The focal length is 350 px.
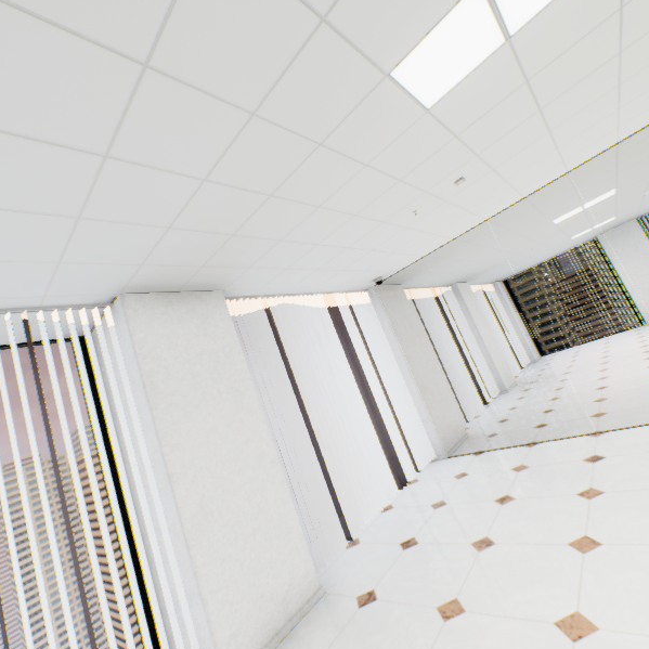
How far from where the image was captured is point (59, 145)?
4.80ft

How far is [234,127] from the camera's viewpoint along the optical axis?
1.70 m

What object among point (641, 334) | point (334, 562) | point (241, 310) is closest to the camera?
point (334, 562)

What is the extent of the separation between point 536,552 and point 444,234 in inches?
140

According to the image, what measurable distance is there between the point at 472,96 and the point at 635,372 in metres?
6.38

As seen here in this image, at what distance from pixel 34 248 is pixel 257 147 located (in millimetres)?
1417

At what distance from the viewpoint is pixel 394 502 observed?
4.55 m

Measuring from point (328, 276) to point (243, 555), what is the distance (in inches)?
122

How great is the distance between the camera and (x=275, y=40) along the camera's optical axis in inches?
53.6

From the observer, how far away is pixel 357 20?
140 cm

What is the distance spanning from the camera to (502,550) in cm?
275

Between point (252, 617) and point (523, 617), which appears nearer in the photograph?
point (523, 617)

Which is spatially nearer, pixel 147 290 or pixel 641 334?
pixel 147 290

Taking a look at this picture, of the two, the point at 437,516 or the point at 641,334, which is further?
the point at 641,334

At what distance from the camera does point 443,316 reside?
9297 mm

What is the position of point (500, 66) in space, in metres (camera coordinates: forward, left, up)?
(1.96, -1.01, 1.49)

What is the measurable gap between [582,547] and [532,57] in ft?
10.6

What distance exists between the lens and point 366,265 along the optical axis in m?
4.72

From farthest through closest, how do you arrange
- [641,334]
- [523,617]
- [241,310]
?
[641,334], [241,310], [523,617]

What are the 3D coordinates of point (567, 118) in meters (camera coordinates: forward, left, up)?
(2.83, -2.02, 1.72)

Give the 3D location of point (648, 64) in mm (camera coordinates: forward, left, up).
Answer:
(2495, -2397, 1927)

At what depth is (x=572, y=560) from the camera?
93.1 inches

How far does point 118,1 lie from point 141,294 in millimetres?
2308
